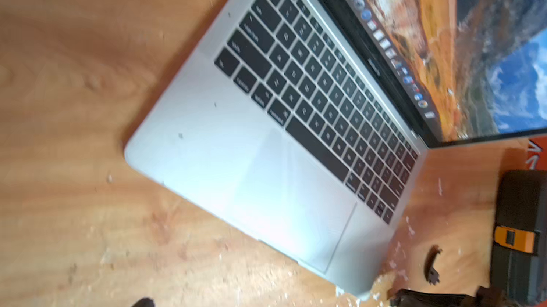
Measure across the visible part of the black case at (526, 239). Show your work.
Real span ≈ 24.1 cm
Edge pixels: (520, 302), (533, 170)
Span in pixels = sqrt((533 - 520)^2 + (302 - 170)^2) = 133 px
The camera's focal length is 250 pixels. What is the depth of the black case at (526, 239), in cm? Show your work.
Distance = focal length * real span / span in pixels = 250 * 24.1 / 133 = 45.3 cm
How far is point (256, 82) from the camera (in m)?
0.21
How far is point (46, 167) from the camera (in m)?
0.15
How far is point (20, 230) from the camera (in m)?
0.15
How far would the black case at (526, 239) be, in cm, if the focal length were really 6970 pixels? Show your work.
Distance = focal length * real span / span in pixels = 6970 * 24.1 / 133 = 1263.0 cm
